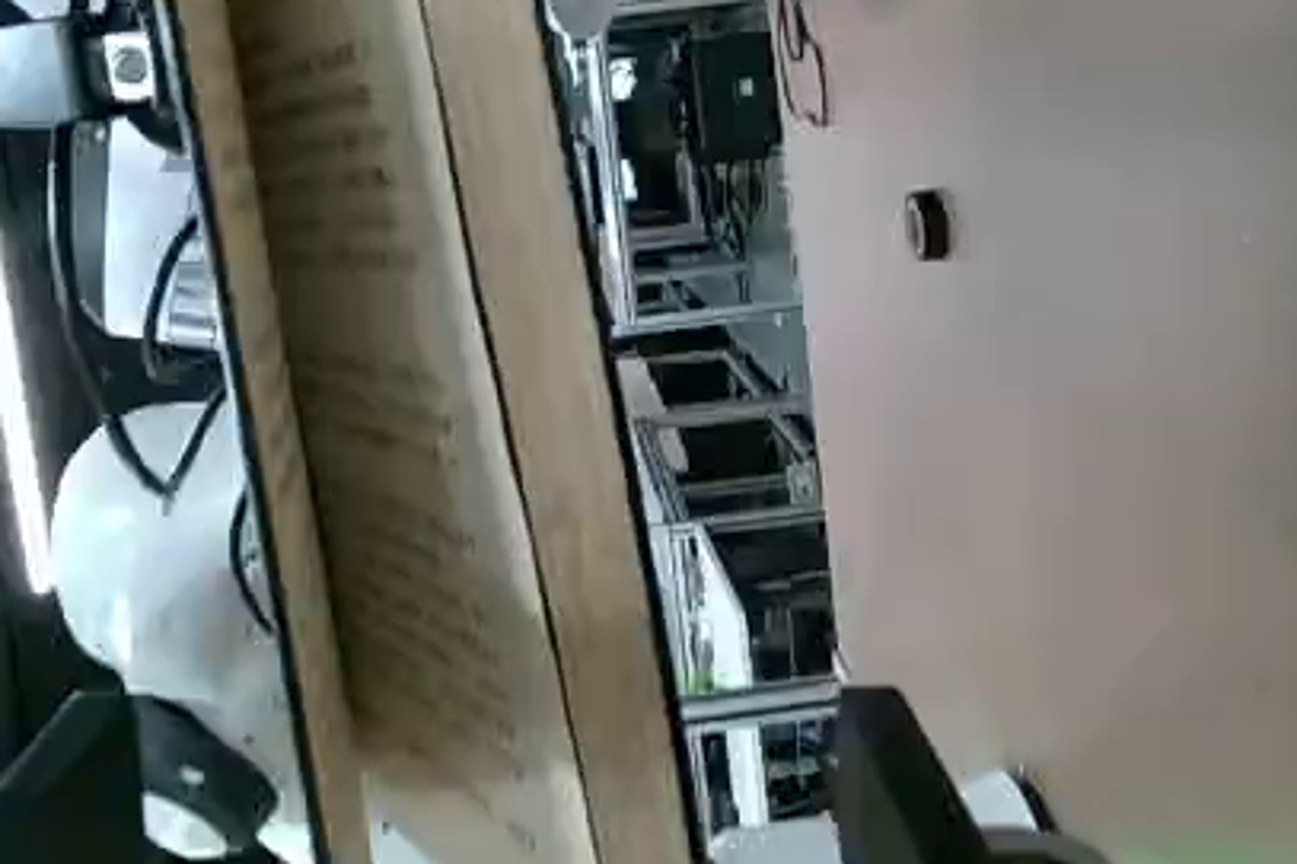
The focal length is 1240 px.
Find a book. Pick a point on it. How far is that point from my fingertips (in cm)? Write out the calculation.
Where the fingertips would meet: pixel (497, 699), depth ≈ 15.6 cm
Book: pixel (444, 486), depth ≈ 18.3 cm
Forward = object depth − fingertip depth = 18.3 − 15.6 = 2.7 cm
Right of the fingertips ≈ -0.9 cm
Down from the fingertips ≈ -2.2 cm
Total distance = √(forward² + right² + down²) = √(2.7² + (-0.9)² + (-2.2)²) = 3.6 cm
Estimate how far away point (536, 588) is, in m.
0.17
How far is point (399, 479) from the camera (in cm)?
19.5
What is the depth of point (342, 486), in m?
0.22
